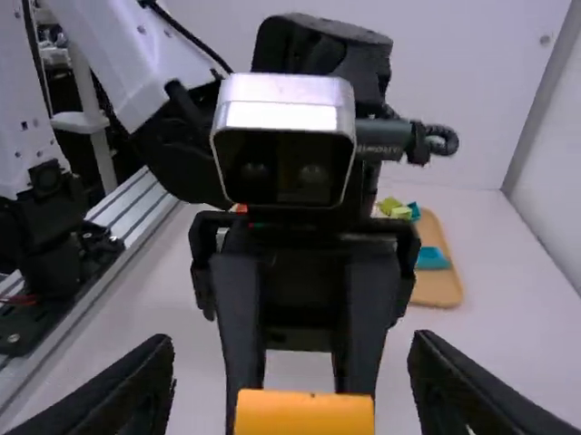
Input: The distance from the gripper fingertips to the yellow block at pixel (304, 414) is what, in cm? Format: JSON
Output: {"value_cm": 1.8}
